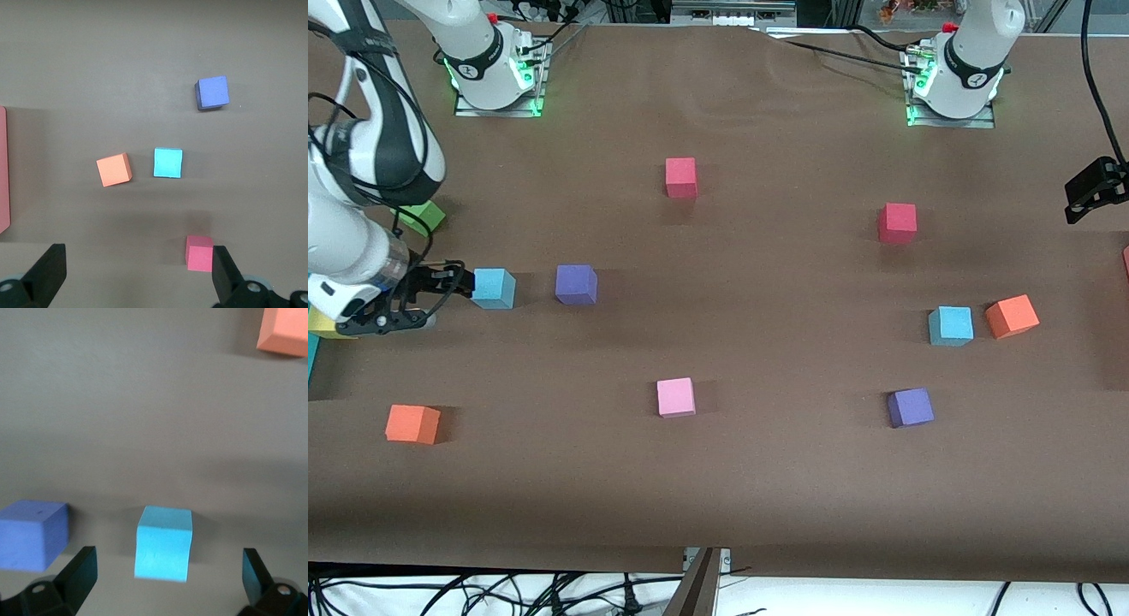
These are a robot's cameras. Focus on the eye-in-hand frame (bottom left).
How far apart sideways are the gripper tips and the purple cube seen at (x=26, y=533), and in what direction?
(A) 164 millimeters to the left
(B) 164 millimeters to the right
=> A
Tell me how far into the scene the purple cube seen at (x=26, y=533) sits, measured from the camera.
(A) 267 millimeters
(B) 481 millimeters
(C) 866 millimeters
=> A
